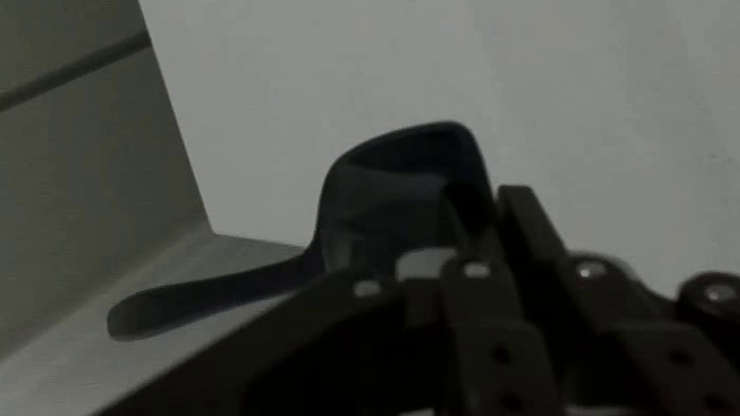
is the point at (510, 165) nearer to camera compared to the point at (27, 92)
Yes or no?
Yes
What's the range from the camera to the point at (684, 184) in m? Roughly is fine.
0.40 metres
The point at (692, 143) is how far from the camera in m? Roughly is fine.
0.39 metres
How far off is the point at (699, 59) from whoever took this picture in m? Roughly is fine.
0.36 metres
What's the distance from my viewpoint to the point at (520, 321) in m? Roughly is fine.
0.11 metres
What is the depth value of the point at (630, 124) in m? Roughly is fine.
0.40 metres
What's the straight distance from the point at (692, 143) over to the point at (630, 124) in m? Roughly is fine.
0.03 metres
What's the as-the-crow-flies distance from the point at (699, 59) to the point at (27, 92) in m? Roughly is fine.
0.80 metres
